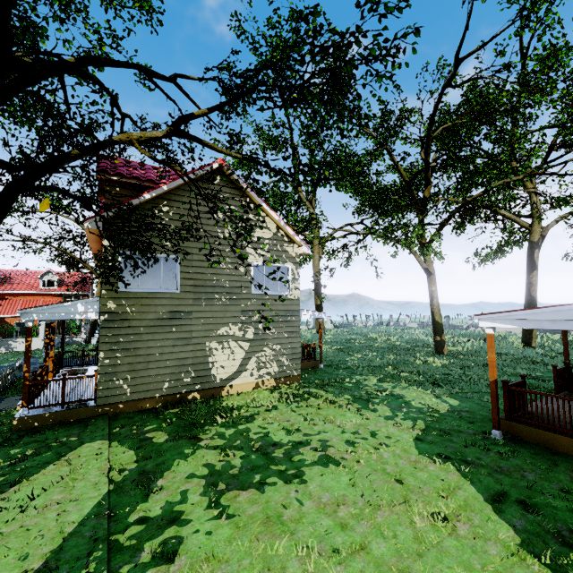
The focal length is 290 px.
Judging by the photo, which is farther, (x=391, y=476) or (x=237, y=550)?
(x=391, y=476)

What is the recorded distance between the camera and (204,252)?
11.5 meters

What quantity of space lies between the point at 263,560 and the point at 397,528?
6.91ft

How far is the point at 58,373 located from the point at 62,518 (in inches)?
472

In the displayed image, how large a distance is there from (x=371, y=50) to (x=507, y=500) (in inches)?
307

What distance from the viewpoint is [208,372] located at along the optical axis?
1121 cm

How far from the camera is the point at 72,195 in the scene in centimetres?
596

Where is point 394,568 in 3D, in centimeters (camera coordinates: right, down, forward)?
(141, 370, 375)

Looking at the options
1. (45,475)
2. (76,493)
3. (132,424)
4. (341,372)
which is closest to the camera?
(76,493)

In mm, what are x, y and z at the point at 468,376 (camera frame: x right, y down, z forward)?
(8998, 4443, 14148)

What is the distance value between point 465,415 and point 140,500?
29.9 feet

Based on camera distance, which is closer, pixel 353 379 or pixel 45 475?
pixel 45 475

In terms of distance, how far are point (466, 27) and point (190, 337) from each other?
747 inches

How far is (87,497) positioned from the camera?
17.1ft

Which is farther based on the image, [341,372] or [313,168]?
[341,372]

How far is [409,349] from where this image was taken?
22.9 m

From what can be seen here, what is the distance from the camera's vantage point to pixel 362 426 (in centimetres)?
829

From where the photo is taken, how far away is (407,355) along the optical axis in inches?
780

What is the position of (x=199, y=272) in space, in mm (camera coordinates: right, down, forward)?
(-3444, -548, 11305)

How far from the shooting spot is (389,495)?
17.1 feet

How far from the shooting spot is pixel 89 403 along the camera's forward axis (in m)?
9.46

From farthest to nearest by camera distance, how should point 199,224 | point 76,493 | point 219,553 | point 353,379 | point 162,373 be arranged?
1. point 353,379
2. point 199,224
3. point 162,373
4. point 76,493
5. point 219,553

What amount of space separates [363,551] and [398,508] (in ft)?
3.86
